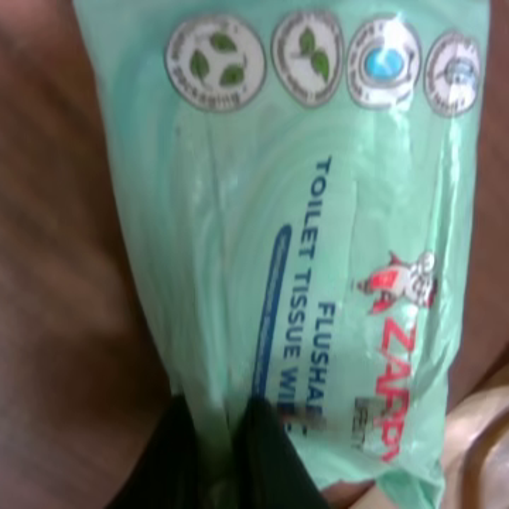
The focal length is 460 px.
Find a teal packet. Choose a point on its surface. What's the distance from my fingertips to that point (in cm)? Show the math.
Where the fingertips would meet: pixel (232, 421), depth ≈ 9.5 cm
Teal packet: pixel (291, 105), depth ≈ 8.0 cm
Forward = object depth - fingertip depth = 8.0 - 9.5 = -1.5 cm
Right of the fingertips ≈ 1.0 cm
Down from the fingertips ≈ -6.0 cm
Distance = sqrt(forward^2 + right^2 + down^2) = sqrt((-1.5)^2 + 1.0^2 + (-6.0)^2) = 6.3 cm
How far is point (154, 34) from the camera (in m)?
0.07
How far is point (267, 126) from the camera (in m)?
0.08
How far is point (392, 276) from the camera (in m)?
0.09
